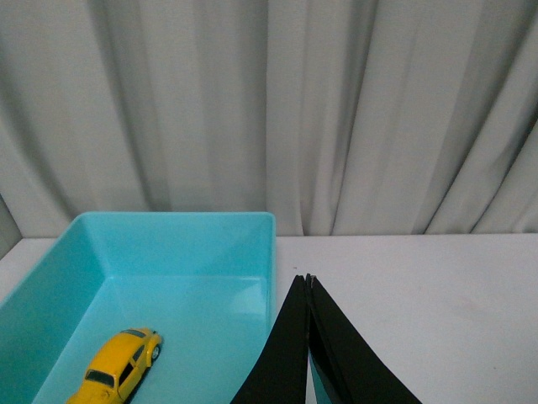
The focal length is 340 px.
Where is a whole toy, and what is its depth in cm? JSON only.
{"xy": [116, 369], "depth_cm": 29.6}
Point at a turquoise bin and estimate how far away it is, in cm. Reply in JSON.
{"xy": [189, 277], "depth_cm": 45.3}
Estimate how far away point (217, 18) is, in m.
0.355
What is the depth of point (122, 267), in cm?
44.5
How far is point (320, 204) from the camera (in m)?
0.491
